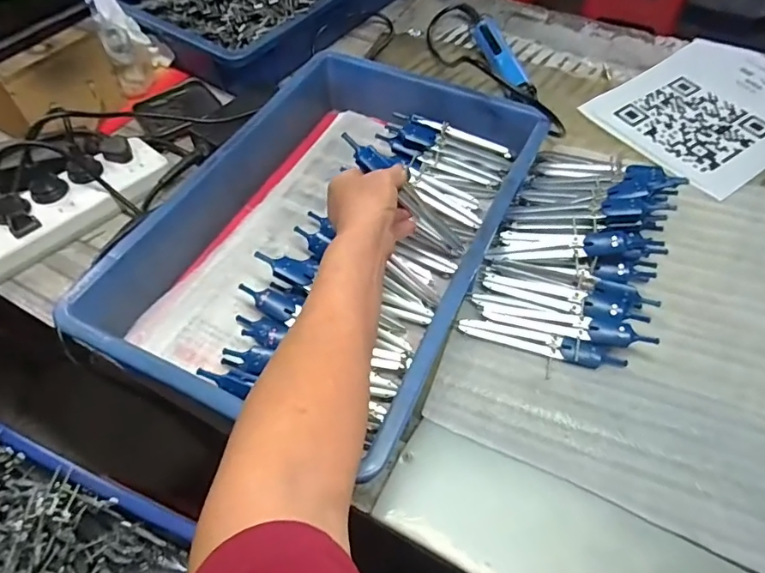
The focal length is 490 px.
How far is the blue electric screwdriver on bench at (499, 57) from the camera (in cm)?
68.9
